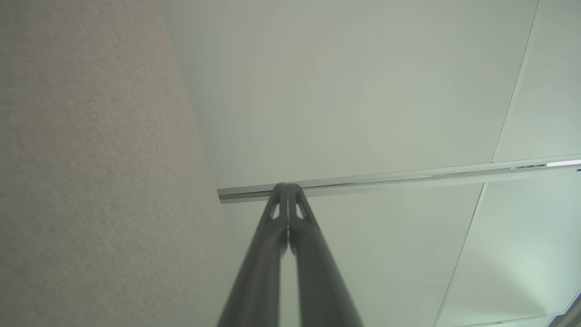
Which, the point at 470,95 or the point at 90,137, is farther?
the point at 470,95

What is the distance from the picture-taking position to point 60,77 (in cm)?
15.8

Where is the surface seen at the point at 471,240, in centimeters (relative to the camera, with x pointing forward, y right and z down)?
(78.5, 66.2, 30.1)

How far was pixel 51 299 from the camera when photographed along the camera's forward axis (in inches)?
5.18

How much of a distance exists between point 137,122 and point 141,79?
0.184ft

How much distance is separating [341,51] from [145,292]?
62.8 centimetres

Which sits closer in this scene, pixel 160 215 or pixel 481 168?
pixel 160 215

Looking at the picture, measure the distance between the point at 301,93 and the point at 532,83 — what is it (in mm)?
629

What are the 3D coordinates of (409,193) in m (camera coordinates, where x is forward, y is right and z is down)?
(0.734, 0.398, 0.119)

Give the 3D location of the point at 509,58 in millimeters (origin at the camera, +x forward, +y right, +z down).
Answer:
(553, 577, -258)

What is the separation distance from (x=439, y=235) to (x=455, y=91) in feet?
1.66

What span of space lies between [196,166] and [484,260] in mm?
1078

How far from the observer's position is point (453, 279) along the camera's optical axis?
2.868 feet

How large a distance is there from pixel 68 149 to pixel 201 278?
0.827 feet

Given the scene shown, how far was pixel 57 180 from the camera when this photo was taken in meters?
0.15

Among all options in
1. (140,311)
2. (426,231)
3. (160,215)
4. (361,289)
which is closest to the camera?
(140,311)

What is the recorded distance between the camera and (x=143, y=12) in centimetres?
27.6

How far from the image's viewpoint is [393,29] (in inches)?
22.37

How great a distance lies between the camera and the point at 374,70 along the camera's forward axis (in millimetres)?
611

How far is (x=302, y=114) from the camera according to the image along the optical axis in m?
0.67

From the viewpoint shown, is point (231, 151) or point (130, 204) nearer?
point (130, 204)

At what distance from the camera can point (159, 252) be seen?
0.785 ft

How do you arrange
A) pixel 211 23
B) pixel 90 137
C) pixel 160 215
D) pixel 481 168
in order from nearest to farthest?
pixel 90 137 < pixel 160 215 < pixel 211 23 < pixel 481 168
